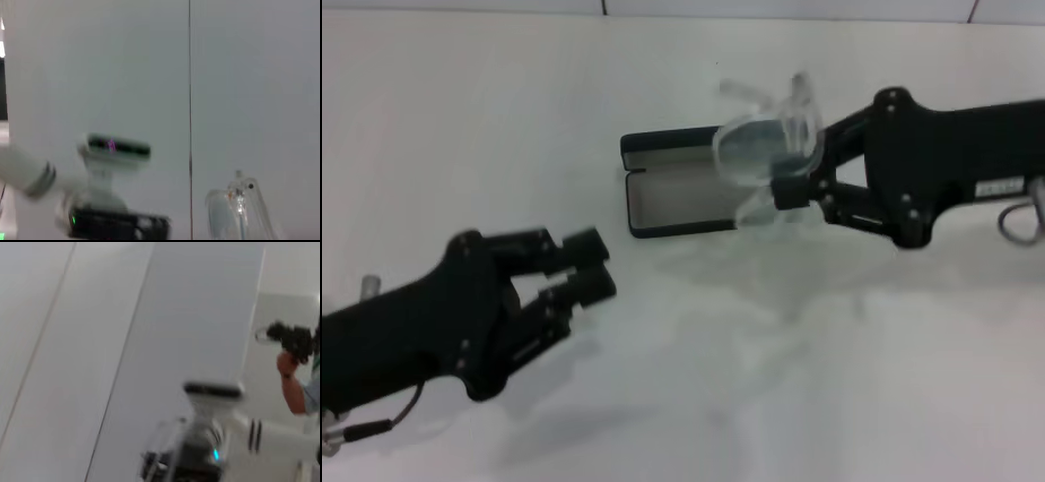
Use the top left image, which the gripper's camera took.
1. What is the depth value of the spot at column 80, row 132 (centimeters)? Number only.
78.3
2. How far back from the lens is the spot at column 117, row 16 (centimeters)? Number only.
75.4
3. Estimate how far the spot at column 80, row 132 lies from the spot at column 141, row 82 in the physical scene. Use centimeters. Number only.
17.1
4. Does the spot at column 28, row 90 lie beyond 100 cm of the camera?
No
